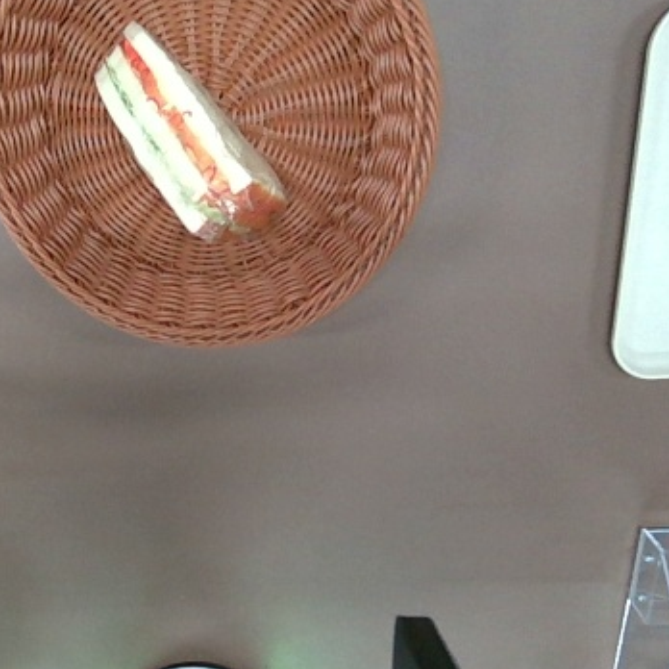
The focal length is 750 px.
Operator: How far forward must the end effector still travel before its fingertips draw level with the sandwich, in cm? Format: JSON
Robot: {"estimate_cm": 29.1}
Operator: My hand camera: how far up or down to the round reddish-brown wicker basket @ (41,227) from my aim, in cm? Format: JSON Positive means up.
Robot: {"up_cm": 10.3}
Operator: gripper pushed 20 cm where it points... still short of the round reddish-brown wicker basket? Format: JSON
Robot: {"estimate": true}
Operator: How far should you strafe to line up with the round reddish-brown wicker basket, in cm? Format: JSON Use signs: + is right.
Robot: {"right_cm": -11.8}
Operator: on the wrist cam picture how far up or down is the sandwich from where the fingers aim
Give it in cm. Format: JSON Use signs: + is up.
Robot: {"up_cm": 15.4}
